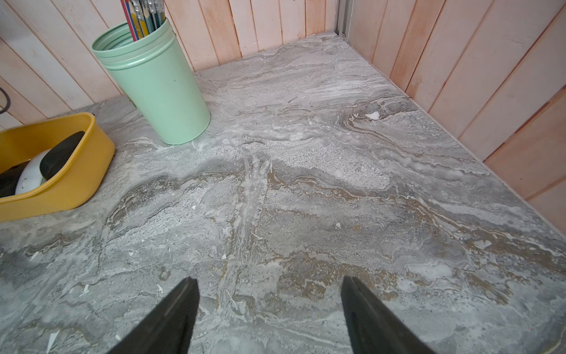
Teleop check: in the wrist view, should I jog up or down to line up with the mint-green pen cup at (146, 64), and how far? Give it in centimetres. Up by 9.3 centimetres.
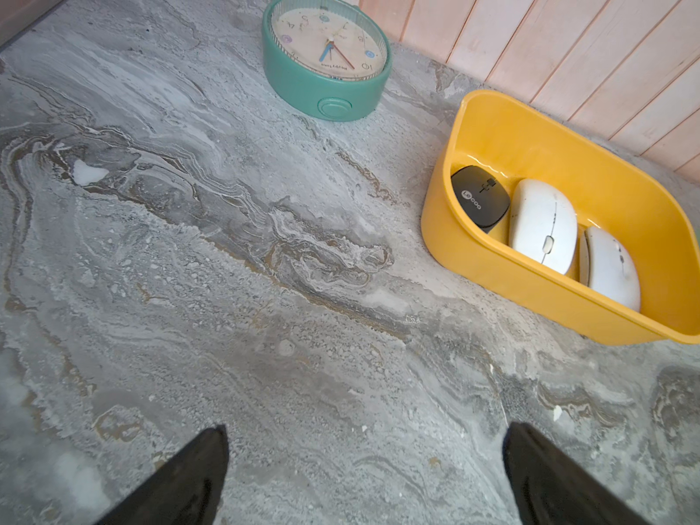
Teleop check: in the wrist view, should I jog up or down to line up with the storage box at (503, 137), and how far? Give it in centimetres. Up by 6.5 centimetres.
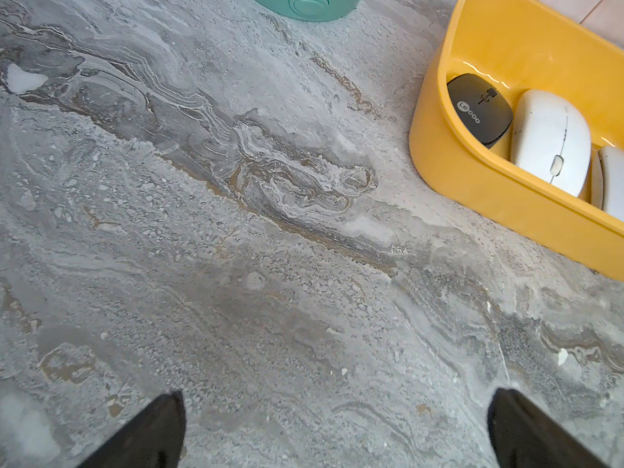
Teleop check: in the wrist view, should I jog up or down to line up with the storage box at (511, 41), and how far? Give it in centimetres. Up by 8.9 centimetres.
